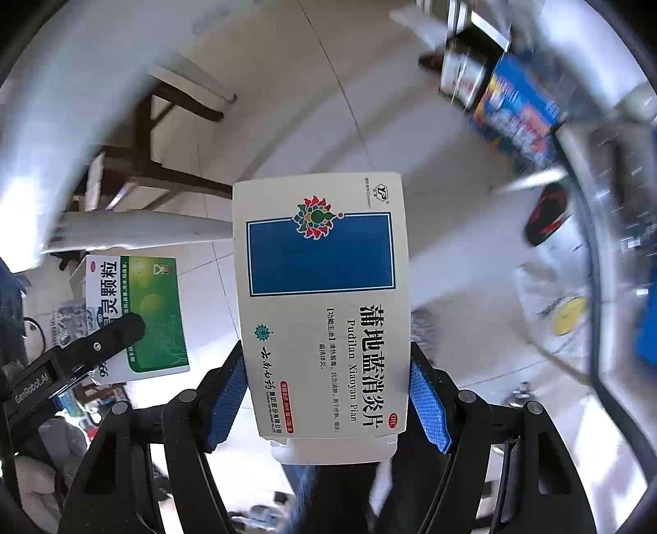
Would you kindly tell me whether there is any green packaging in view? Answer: Yes, there is a green and white box on the left.
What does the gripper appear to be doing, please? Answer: Holding up a medicine package
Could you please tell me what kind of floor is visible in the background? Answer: A pale tiled floor
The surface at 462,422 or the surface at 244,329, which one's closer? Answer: surface at 462,422
